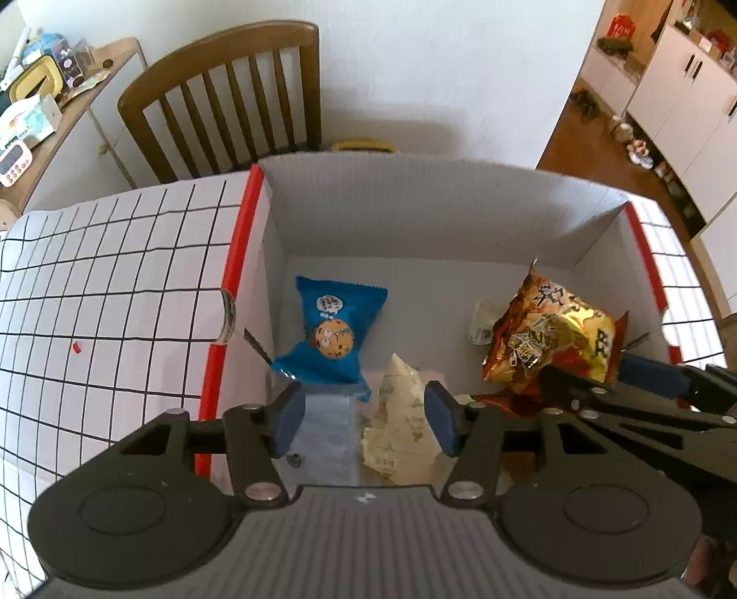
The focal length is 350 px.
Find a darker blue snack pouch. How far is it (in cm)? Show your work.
Position in the image: (339, 310)
Endpoints: (317, 384), (341, 282)
Apparent size = sqrt((341 - 317)^2 + (384 - 282)^2) = 105 px
Real size ≈ 7.5 cm
Distance from the camera = focal length * real size / apparent size = 350 * 7.5 / 105 = 25.0 cm
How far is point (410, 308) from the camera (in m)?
0.274
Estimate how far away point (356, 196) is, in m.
0.230
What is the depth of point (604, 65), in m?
1.573
